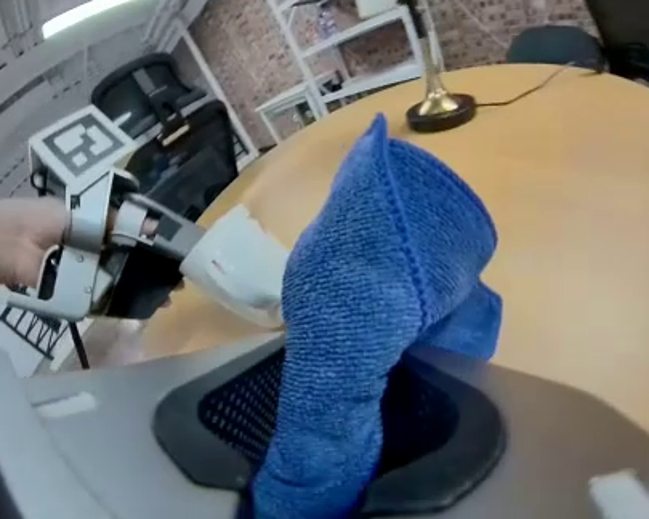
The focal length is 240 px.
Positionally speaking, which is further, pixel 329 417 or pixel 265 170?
pixel 265 170

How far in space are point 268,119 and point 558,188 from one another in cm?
281.0

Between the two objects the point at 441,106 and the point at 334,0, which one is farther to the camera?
the point at 334,0

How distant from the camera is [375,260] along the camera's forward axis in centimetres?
8.2

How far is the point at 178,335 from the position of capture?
0.297m

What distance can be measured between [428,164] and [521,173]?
0.722ft

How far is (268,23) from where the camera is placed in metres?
1.861

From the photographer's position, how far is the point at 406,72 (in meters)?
1.281

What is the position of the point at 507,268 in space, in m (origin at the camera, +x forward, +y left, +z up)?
(0.162, -0.141, -0.011)

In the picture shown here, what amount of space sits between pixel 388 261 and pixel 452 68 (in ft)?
7.667

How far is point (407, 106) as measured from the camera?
465 mm

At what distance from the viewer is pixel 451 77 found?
0.499 m

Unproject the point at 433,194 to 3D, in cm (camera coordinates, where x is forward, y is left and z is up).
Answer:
(8.4, -4.1, 2.4)

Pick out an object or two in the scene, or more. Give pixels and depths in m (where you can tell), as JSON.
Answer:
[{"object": "blue cloth", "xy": [382, 273], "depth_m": 0.081}, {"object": "mug", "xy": [236, 266]}]

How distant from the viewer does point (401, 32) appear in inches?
56.33

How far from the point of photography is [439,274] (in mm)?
86

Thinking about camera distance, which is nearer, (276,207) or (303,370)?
(303,370)

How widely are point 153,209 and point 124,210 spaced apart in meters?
0.022
